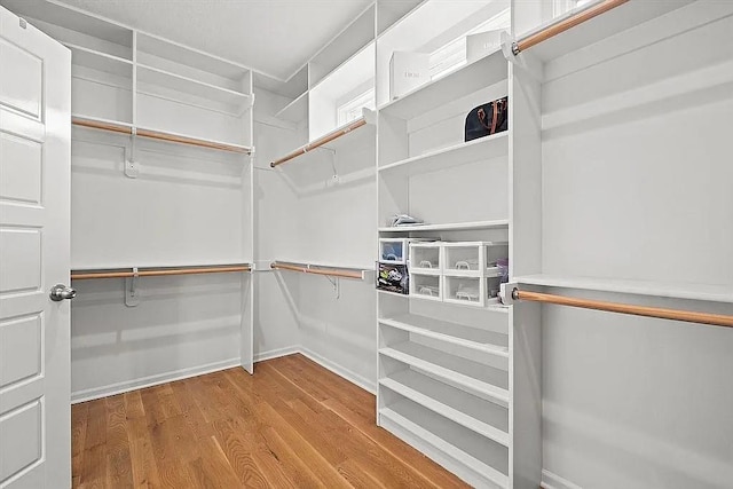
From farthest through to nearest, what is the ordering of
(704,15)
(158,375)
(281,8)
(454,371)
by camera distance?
(158,375) > (281,8) > (454,371) > (704,15)

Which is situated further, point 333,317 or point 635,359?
point 333,317

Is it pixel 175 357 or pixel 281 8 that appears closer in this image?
pixel 281 8

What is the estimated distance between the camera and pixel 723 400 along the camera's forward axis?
3.79ft

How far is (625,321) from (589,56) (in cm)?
105

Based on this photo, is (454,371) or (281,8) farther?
(281,8)

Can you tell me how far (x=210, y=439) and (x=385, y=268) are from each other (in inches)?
54.1

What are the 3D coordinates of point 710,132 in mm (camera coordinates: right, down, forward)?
(1114, -363, 1167)

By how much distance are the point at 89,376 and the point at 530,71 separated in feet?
10.8

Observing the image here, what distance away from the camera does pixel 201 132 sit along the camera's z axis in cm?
305

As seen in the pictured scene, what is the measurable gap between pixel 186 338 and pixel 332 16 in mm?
2687

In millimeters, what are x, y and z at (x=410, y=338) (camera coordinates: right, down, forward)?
(276, 588, 2256)

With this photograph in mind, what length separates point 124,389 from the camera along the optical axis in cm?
269

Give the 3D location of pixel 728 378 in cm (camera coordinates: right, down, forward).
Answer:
(115, 43, 114)

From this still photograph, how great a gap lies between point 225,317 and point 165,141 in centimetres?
153

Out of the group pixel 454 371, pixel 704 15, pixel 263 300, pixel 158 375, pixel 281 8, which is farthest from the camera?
pixel 263 300

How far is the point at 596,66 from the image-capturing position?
56.1 inches

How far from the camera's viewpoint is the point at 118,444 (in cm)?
198

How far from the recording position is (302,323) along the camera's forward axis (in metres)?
3.53

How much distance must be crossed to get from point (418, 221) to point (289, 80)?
1.98 m

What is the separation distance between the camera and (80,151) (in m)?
2.52

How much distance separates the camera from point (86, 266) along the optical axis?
2418 mm

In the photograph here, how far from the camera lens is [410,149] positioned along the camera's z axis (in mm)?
2230
